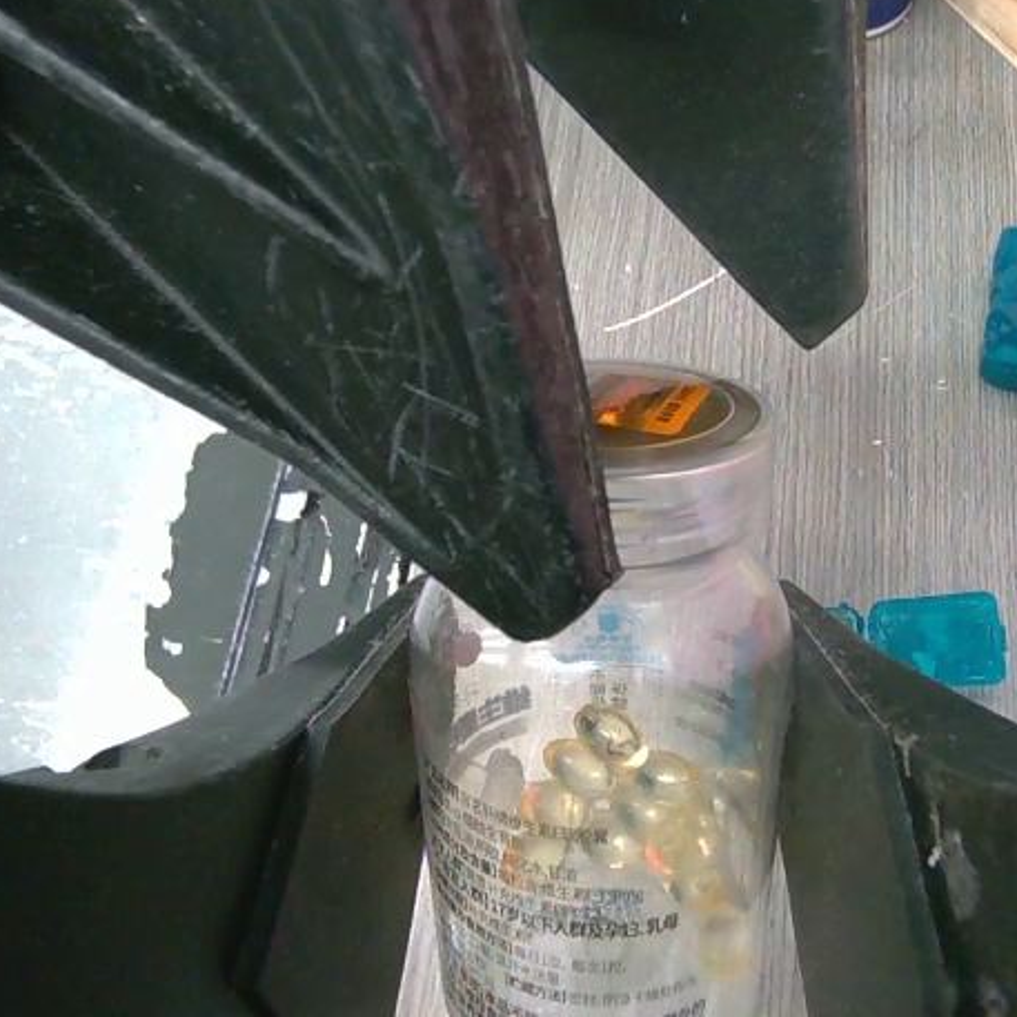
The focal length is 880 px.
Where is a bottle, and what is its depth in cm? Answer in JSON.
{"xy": [599, 759], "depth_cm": 9.8}
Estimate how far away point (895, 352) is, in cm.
33.4
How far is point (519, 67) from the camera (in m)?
0.060
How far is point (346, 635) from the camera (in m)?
0.113
